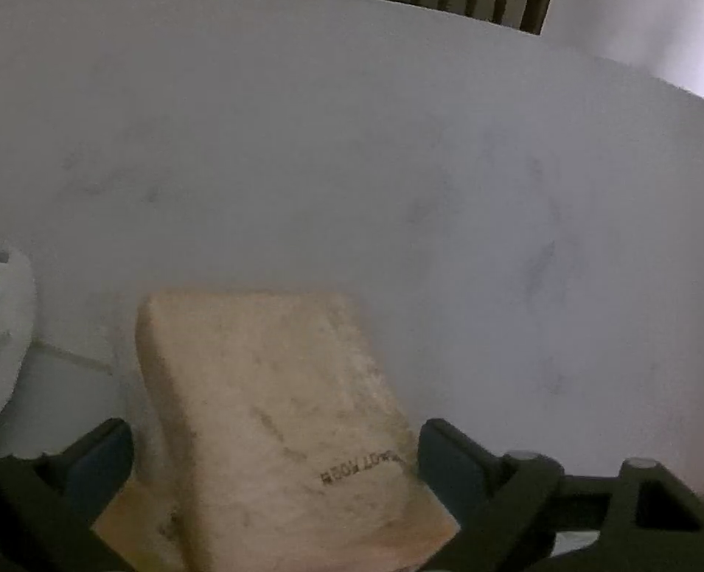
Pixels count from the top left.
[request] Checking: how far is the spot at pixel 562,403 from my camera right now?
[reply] ~0.208 m.
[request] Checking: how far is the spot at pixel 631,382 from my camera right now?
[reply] ~0.214 m.
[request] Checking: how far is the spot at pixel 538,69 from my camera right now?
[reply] ~0.313 m.
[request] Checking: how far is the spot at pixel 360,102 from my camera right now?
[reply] ~0.286 m.
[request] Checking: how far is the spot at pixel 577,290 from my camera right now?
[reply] ~0.235 m.
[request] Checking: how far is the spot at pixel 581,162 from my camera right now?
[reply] ~0.276 m.
